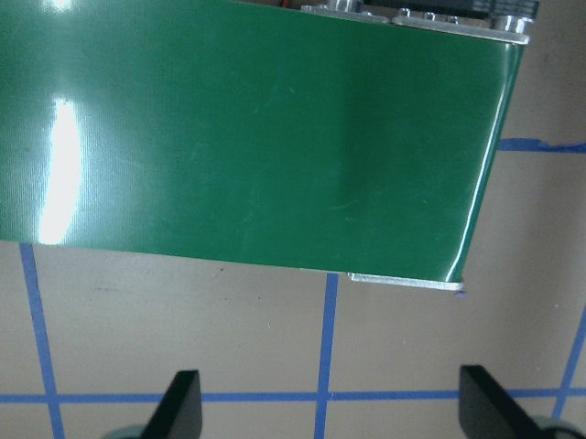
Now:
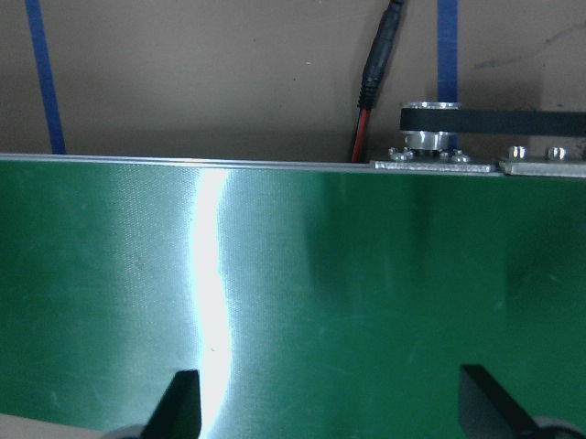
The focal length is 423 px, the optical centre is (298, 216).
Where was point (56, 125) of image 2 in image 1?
out of view
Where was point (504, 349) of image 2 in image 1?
[380, 158]
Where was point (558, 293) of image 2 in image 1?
[416, 117]
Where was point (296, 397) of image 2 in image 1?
[229, 199]
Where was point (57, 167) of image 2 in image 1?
out of view
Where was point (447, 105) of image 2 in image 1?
out of view
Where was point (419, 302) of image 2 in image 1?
[327, 121]
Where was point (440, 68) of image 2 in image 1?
out of view
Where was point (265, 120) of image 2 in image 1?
out of view
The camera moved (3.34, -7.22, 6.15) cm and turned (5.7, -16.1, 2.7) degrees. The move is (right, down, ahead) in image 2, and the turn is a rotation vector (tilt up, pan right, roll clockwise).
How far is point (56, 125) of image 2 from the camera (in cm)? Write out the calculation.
In image 1: out of view, so can't triangulate
Depth ≈ 27.7 cm
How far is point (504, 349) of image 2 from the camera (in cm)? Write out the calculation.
In image 1: (380, 158)
Lens distortion: small
Without the rotation = (380, 158) rotated by (-5.7, 16.1, -2.7) degrees = (510, 190)
Parallax in y = 190 − 349 = -159 px
Pixels from centre = 190 − 216 = -26 px
Depth = (focal length × move down − pixels from centre × move ahead) / parallax = (423 × (-7.22) − (-26) × 6.15) / (-159) = (-3054.06 − (-159.9)) / (-159) = -2894.16 / (-159) = 18.2 cm
